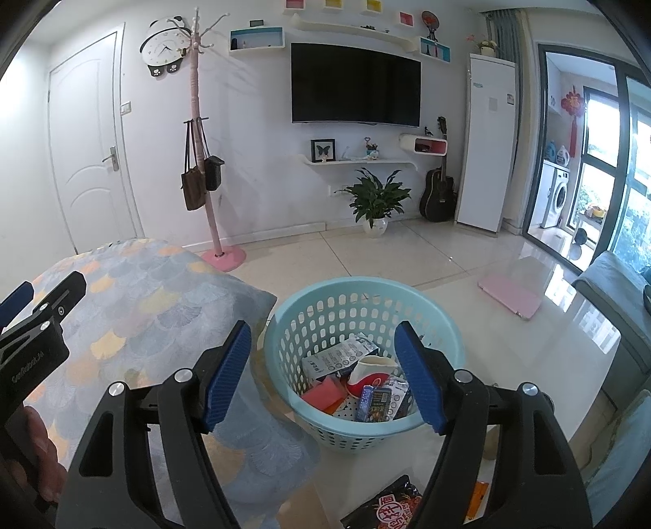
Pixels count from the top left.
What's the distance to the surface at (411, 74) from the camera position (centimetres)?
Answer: 152.0
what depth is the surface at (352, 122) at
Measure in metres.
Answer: 1.656
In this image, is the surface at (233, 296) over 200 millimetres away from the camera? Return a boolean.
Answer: True
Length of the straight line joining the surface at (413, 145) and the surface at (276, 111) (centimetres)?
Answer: 111.8
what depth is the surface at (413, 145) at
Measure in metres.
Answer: 1.818
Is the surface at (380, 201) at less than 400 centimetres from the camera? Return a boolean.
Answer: True
